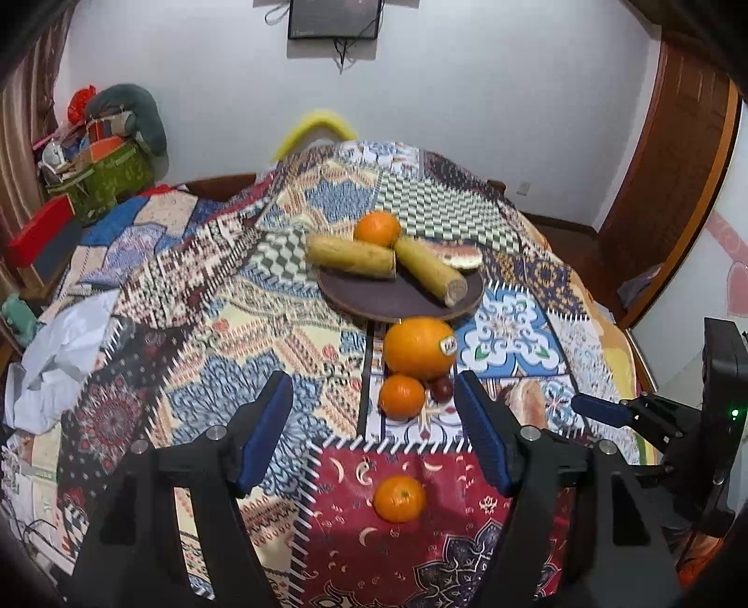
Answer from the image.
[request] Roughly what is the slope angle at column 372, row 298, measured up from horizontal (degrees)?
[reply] 13°
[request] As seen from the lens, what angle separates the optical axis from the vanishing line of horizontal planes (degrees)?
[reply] 45°
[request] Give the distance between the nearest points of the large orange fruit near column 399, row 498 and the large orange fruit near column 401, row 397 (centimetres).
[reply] 5.1 cm
